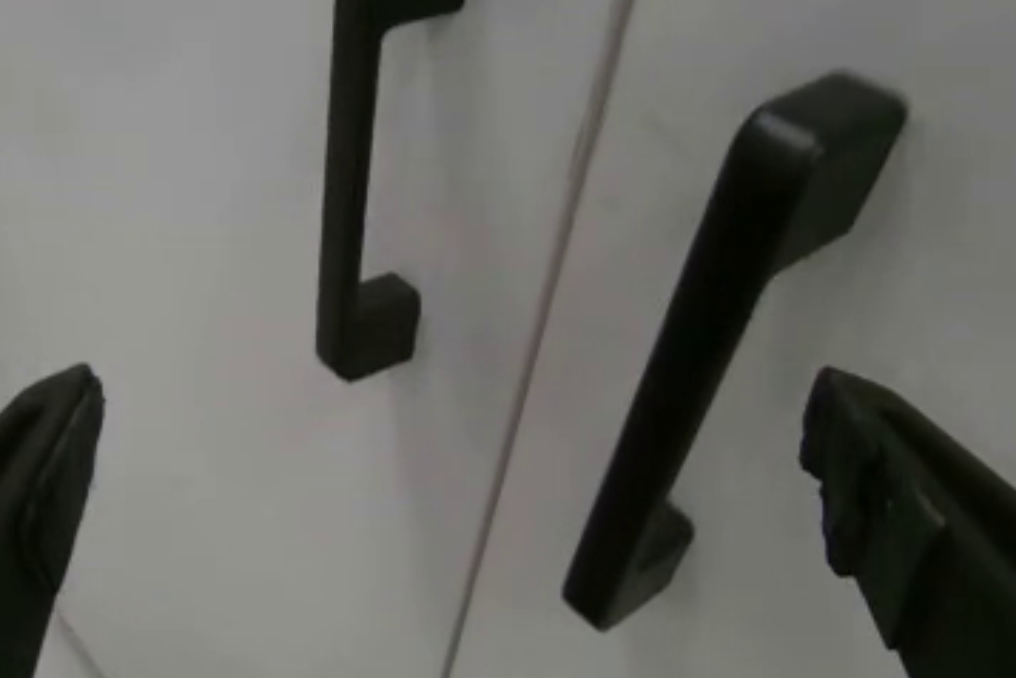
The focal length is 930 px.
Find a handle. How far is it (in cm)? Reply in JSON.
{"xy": [812, 143], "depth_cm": 10.1}
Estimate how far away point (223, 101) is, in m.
0.216
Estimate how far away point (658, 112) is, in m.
0.130
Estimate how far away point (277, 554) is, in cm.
30.3
